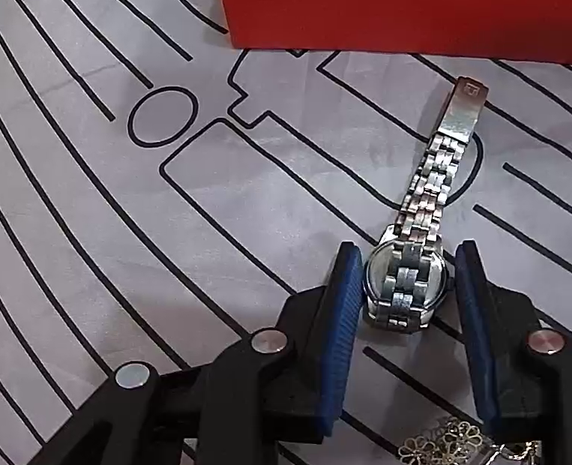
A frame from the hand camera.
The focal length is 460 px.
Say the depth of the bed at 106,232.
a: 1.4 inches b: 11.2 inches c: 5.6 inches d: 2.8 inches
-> c
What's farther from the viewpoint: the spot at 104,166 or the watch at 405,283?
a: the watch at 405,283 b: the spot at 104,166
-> b
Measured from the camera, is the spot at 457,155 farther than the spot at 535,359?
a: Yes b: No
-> a
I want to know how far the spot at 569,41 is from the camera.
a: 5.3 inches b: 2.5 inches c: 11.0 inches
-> a
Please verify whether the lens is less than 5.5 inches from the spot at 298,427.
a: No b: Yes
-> b
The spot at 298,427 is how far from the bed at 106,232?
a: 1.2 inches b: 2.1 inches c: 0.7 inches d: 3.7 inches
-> d
